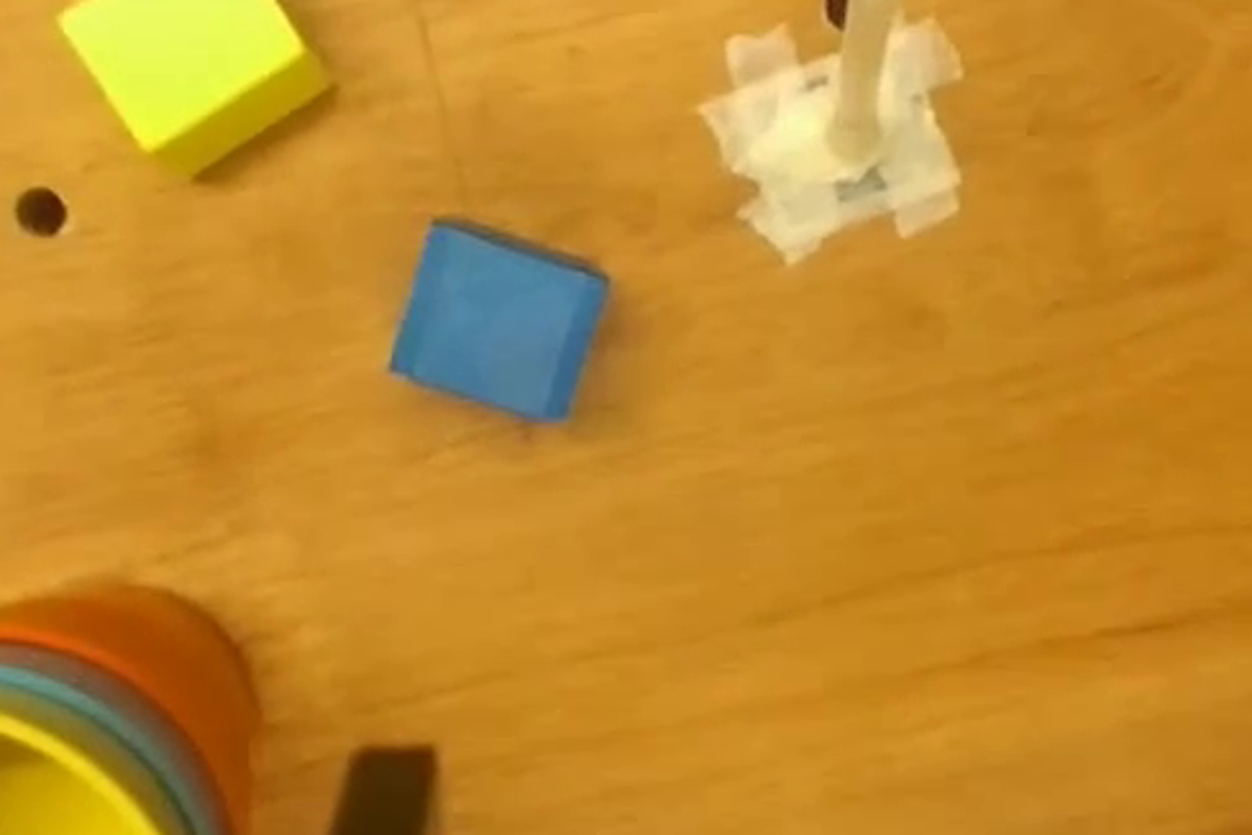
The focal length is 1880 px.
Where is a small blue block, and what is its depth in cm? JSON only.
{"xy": [503, 308], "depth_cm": 34.1}
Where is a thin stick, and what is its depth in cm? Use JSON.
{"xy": [853, 116], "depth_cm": 35.1}
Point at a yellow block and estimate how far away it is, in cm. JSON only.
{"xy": [206, 70], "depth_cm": 33.0}
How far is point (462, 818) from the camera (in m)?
0.392
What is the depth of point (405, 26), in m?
0.358
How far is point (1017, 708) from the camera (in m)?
0.390
